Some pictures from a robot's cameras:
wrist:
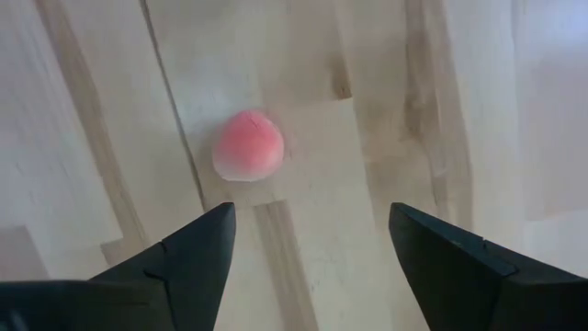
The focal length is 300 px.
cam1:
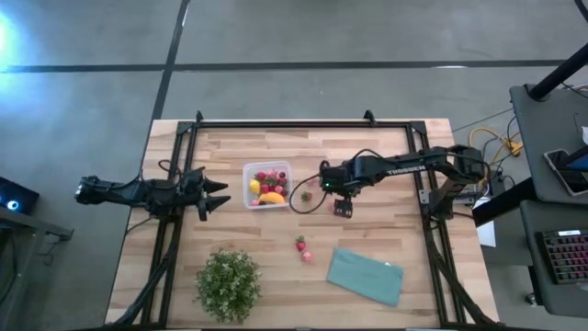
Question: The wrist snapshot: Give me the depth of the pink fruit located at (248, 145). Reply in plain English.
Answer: The distance between the lens and the pink fruit located at (248, 145) is 5.7 inches.

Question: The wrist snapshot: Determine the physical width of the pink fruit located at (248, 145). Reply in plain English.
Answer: Width-wise, the pink fruit located at (248, 145) comes in at 1.4 inches.

